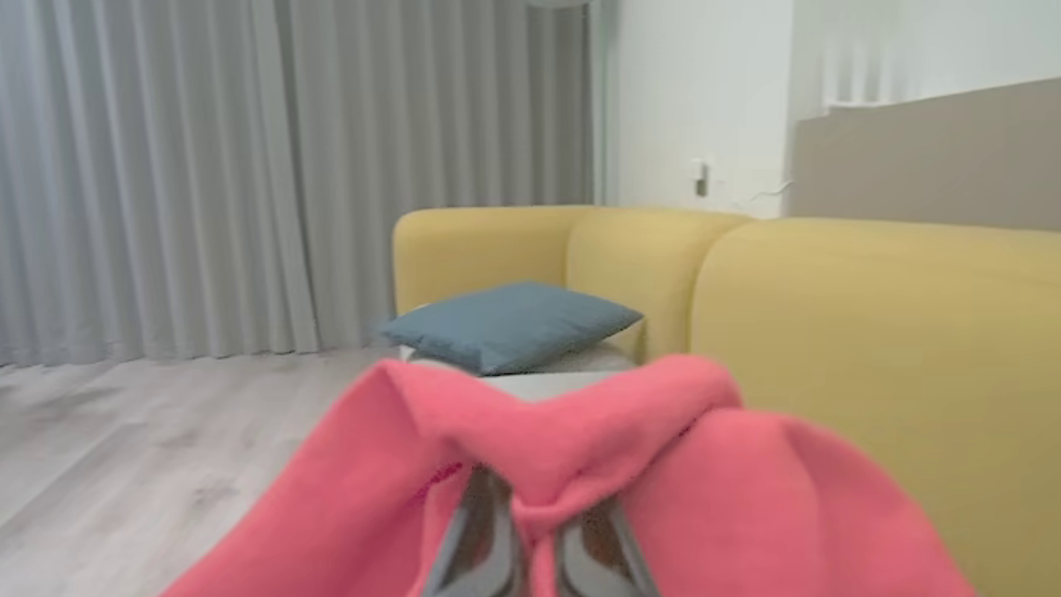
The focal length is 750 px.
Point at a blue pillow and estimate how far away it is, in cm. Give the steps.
Location: (512, 322)
Edge pixels: (411, 350), (626, 307)
Size in pixels = √((626 − 411)² + (350 − 307)²) = 219 px
Actual size ≈ 52.8 cm
Distance = focal length × actual size / size in pixels = 750 × 52.8 / 219 = 180.8 cm
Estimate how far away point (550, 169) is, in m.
3.622
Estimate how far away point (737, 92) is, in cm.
201.3
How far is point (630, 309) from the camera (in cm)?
183.5
